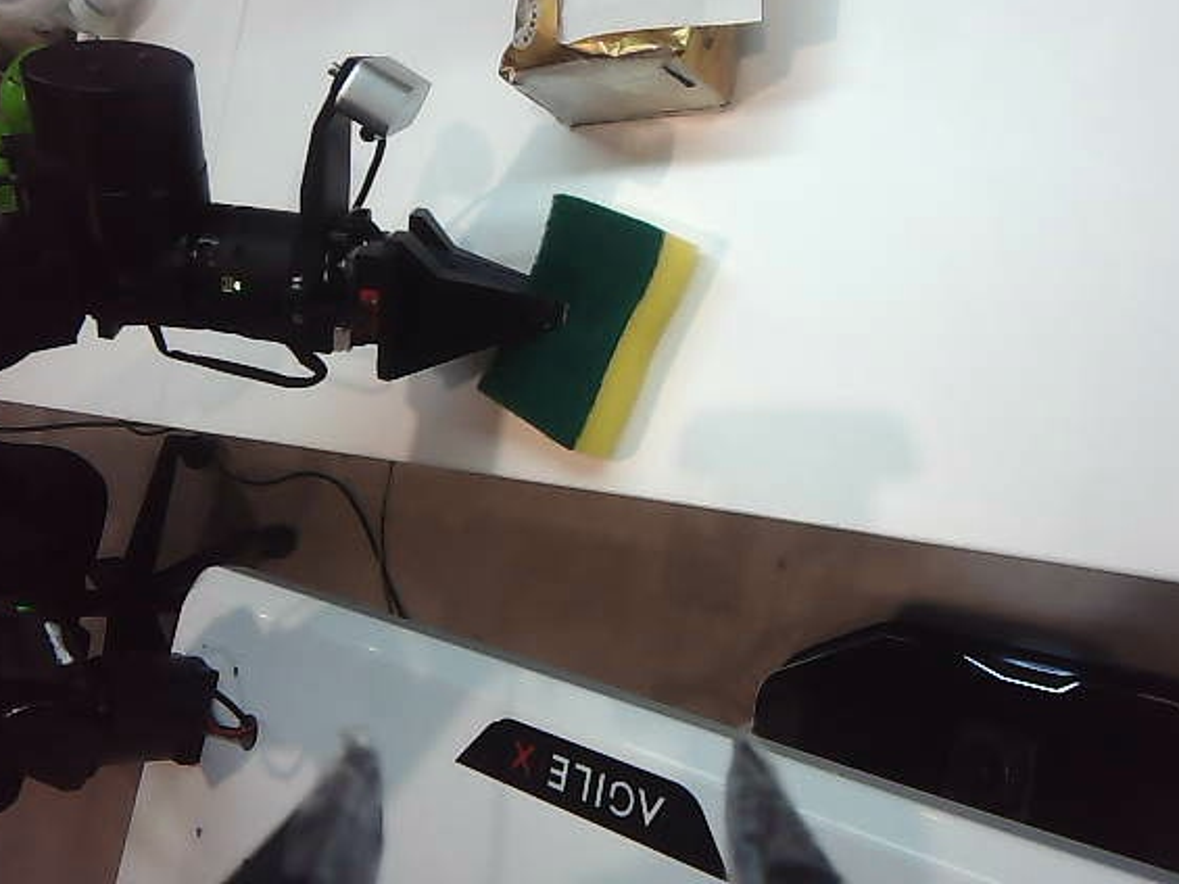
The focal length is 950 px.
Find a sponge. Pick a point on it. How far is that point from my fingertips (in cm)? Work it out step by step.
Where the fingertips would meet: at (559, 749), depth ≈ 9.6 cm
Sponge: at (620, 274), depth ≈ 41.0 cm
Forward = object depth - fingertip depth = 41.0 - 9.6 = 31.4 cm
Right of the fingertips ≈ -0.3 cm
Down from the fingertips ≈ -8.3 cm
Distance = sqrt(forward^2 + right^2 + down^2) = sqrt(31.4^2 + (-0.3)^2 + (-8.3)^2) = 32.5 cm
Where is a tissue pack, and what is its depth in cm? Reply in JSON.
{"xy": [643, 71], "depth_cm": 40.4}
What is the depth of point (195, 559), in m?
2.060
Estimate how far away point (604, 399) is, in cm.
40.8
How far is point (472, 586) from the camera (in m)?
1.578
